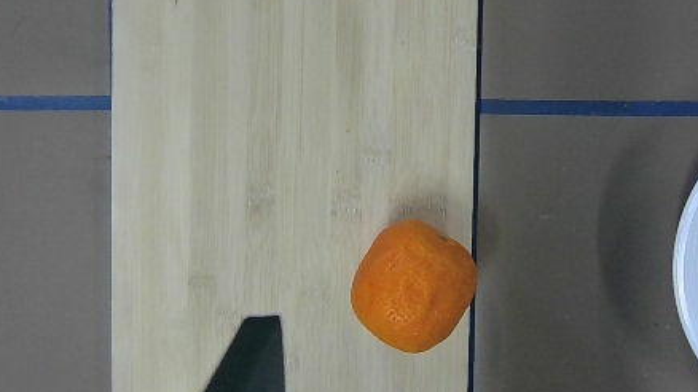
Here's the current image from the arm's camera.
**I'd like to know the width of the orange. (Unit: centimeters)**
Roughly 7 centimetres.

